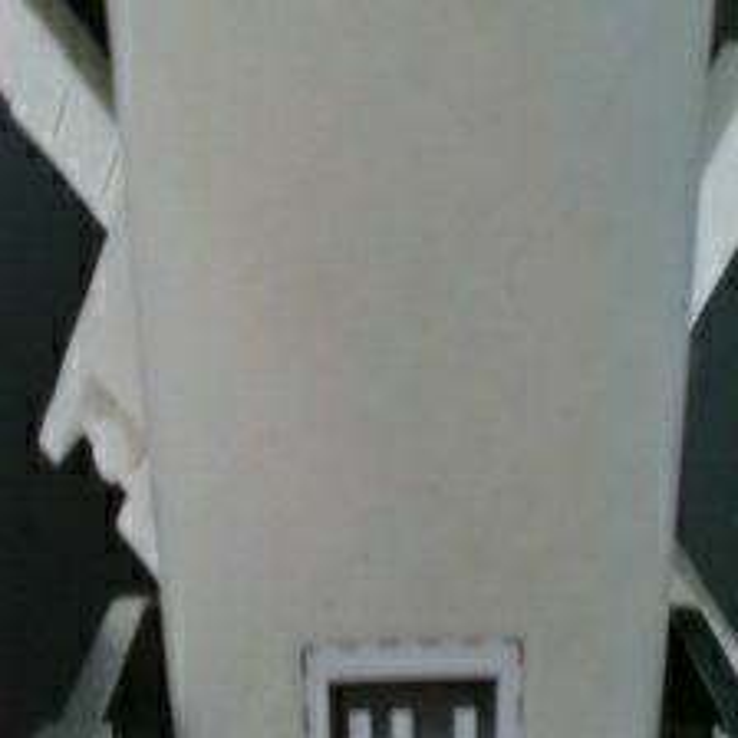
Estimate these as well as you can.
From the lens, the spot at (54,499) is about 243 mm away.
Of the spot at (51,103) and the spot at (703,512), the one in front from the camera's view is the spot at (51,103).
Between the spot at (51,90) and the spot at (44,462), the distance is 100 mm.
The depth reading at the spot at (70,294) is 228 mm.
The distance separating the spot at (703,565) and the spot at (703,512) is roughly 15 mm.
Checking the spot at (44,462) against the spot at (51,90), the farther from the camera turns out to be the spot at (44,462).
